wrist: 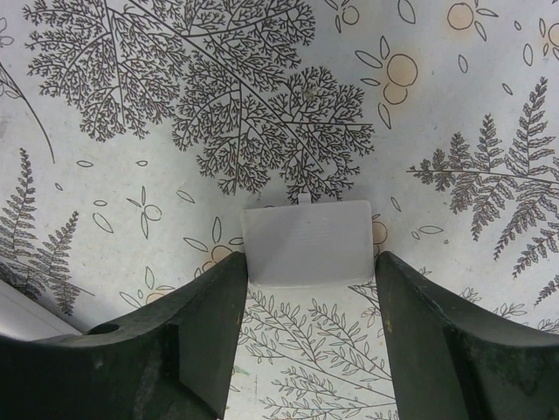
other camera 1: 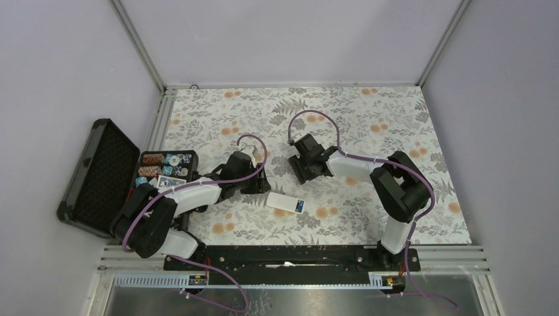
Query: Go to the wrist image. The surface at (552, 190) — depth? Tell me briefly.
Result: Looks like 13.3 centimetres.
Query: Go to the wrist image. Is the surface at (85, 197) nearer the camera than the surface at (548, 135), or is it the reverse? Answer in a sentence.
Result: That's the surface at (548, 135).
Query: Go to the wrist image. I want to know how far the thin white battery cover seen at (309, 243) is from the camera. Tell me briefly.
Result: Roughly 14.4 centimetres.
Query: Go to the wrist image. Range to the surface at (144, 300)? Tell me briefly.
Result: About 16.4 centimetres.
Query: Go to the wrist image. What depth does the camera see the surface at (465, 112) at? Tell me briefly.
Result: 12.7 centimetres, roughly.
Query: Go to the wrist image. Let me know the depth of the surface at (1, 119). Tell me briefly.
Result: Close to 14.2 centimetres.
